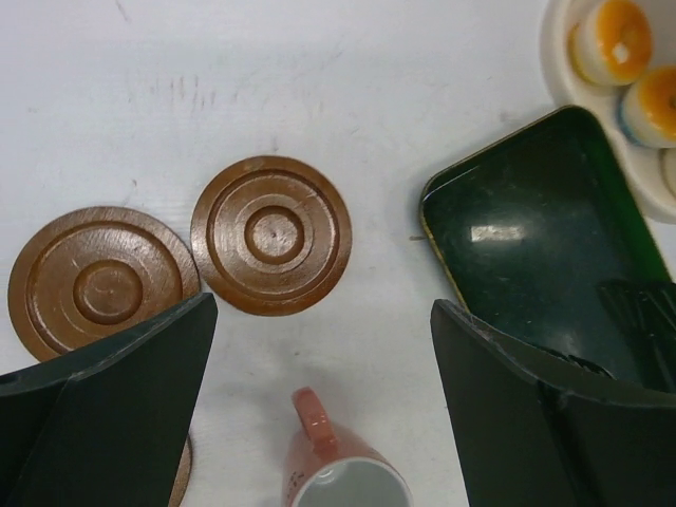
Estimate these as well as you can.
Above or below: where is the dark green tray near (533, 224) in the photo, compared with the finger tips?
Above
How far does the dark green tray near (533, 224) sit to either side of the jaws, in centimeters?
Right 16 centimeters
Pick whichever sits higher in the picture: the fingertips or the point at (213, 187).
The point at (213, 187)
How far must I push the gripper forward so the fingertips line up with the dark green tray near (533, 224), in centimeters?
About 16 centimeters
